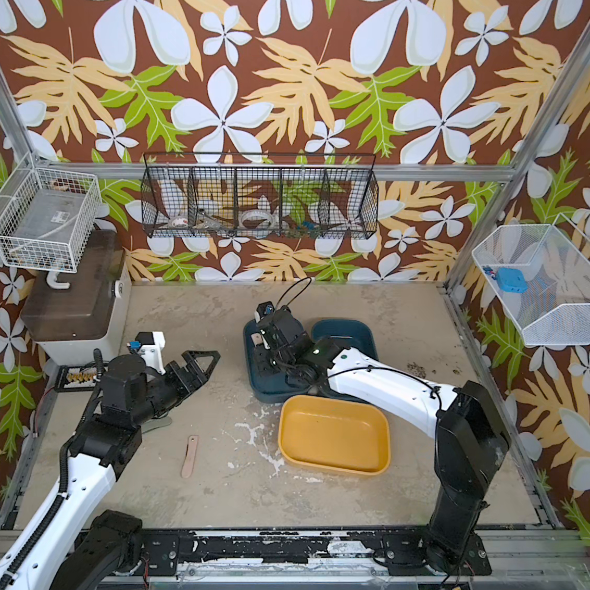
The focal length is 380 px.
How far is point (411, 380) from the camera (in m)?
0.534
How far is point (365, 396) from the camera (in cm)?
57.2
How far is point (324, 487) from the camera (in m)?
0.841
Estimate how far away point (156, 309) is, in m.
1.169
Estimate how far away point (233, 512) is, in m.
0.810
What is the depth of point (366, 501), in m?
0.824
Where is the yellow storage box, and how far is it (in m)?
(347, 437), 0.899 m
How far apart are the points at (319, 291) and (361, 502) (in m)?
0.626
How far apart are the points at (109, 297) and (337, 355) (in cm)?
65.1
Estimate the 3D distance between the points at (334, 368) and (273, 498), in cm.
39.6
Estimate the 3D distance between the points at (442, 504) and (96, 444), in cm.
52.8
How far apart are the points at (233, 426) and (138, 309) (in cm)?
48.3
